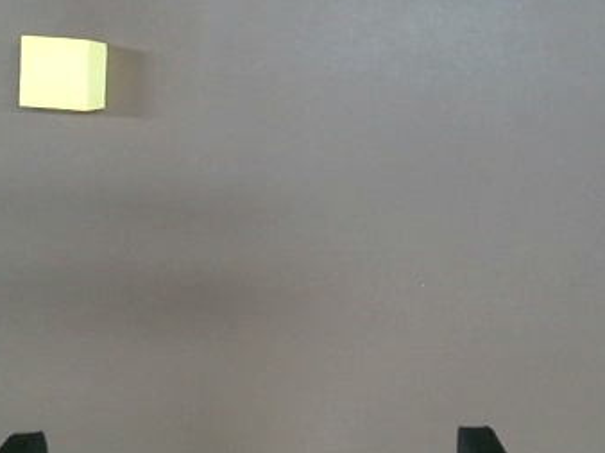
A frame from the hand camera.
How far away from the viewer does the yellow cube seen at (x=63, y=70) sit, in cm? Approx. 60.8 centimeters
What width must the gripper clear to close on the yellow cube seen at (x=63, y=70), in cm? Approx. 7.2 centimeters
